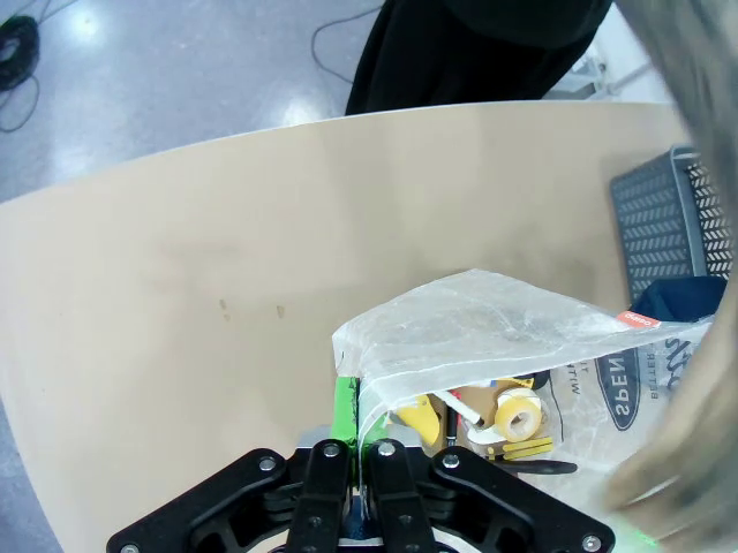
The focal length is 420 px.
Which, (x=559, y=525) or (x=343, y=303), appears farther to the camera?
(x=343, y=303)

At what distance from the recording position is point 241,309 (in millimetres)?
406

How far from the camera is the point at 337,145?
42.6 cm

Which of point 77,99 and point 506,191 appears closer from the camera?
point 506,191

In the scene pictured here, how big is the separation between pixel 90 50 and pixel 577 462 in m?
1.960

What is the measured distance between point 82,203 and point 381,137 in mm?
337

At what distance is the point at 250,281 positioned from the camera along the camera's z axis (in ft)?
1.340

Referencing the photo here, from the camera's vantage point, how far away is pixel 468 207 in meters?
0.449

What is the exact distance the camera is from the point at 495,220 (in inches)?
17.90

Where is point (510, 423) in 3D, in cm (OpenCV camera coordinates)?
(13.7, 13.7, 37.5)

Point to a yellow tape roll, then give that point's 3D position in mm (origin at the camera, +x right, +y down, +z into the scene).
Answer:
(519, 415), at (148, 131, 379)

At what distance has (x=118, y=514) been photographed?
0.372 metres

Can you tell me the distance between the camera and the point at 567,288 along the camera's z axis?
47.0 centimetres

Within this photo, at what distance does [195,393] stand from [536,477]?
36.1 cm

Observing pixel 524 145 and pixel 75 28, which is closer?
pixel 524 145

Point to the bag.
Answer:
(484, 328)

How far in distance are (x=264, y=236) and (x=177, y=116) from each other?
1183mm

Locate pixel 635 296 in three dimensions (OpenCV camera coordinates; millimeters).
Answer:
(340, 18, 459)

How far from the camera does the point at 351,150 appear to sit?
0.429 m
